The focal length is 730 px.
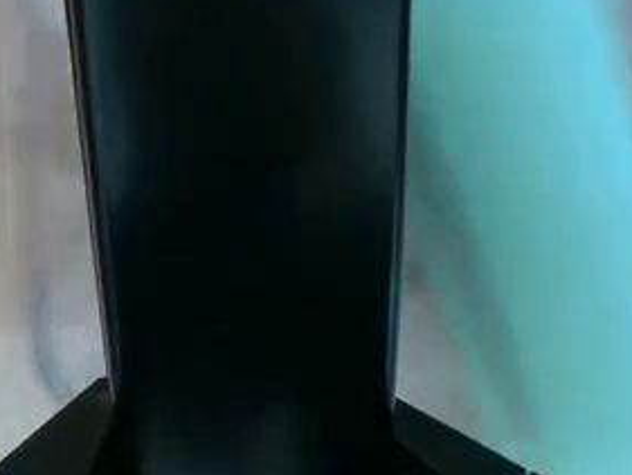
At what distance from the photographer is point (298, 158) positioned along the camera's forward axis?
7.1cm

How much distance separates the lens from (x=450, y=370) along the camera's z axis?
0.175 m

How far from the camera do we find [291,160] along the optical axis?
7.1 centimetres

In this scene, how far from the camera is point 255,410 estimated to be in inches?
3.09

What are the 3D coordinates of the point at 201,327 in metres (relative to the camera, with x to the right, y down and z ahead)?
(-0.012, 0.009, 0.074)

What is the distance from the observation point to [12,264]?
158 millimetres

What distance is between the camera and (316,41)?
6.8cm

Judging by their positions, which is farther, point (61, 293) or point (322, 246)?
point (61, 293)

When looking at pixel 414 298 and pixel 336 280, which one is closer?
pixel 336 280

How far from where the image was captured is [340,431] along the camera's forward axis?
81 millimetres

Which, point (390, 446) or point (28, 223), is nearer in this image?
point (390, 446)

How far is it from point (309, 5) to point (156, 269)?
2.8 cm

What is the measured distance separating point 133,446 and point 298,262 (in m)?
0.028

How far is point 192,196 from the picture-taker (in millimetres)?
70

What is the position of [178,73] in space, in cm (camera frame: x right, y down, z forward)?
(-1.3, -1.5, 6.6)

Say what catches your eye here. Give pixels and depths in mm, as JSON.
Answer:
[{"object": "black stapler", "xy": [239, 133], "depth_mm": 69}]
